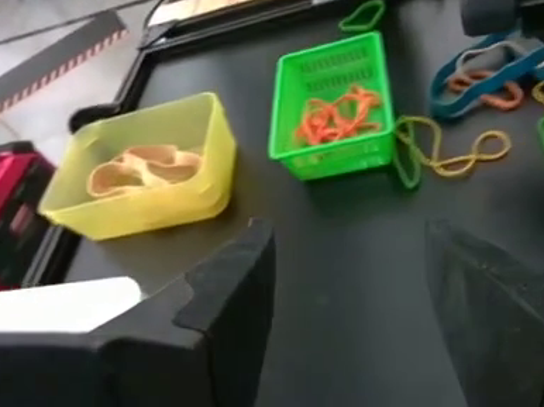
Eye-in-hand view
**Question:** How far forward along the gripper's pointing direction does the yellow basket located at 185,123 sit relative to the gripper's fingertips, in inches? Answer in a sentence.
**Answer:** Counting only the direction the gripper points, the yellow basket located at 185,123 is ahead of the jaw tips by 15.7 inches.

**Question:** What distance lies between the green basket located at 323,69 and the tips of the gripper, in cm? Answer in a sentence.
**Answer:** The green basket located at 323,69 lies roughly 41.6 centimetres from the fingertips.

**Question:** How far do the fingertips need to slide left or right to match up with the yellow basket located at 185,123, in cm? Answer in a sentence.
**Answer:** The lateral move that lines the hand up with the yellow basket located at 185,123 is 15.2 centimetres left.

